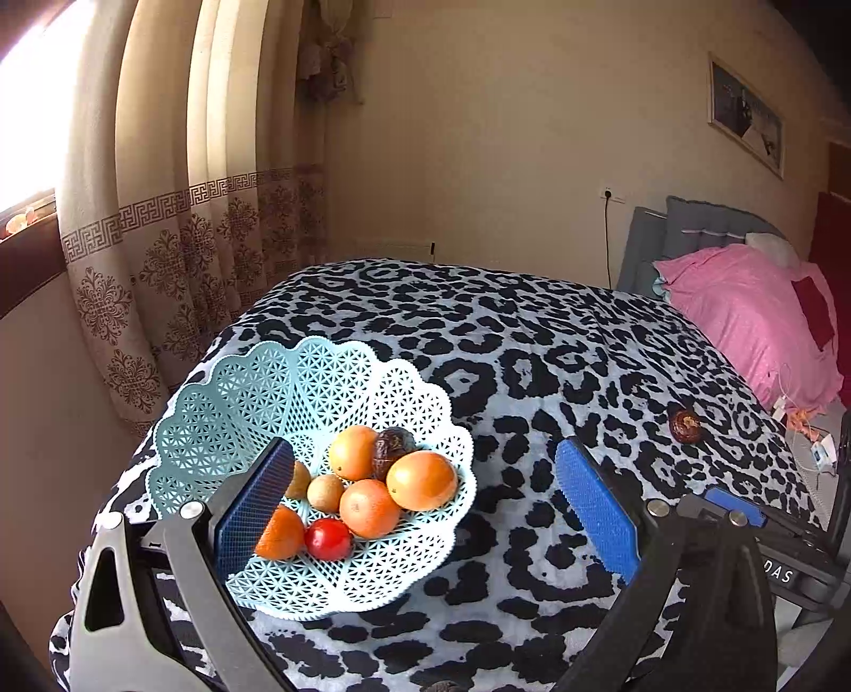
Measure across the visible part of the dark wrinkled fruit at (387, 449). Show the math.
Physical size ≈ 3.3 cm
Endpoints: (372, 464), (408, 431)
Apparent size = √((408 - 372)² + (464 - 431)²) = 49 px
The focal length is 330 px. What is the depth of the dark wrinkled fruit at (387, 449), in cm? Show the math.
Distance from the camera = focal length · physical size / apparent size = 330 · 3.3 / 49 = 22.2 cm
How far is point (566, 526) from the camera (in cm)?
20.1
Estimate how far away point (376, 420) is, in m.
0.263
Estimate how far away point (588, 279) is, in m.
1.674
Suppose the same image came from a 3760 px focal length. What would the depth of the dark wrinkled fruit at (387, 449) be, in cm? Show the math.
Distance from the camera = focal length · physical size / apparent size = 3760 · 3.3 / 49 = 253.2 cm
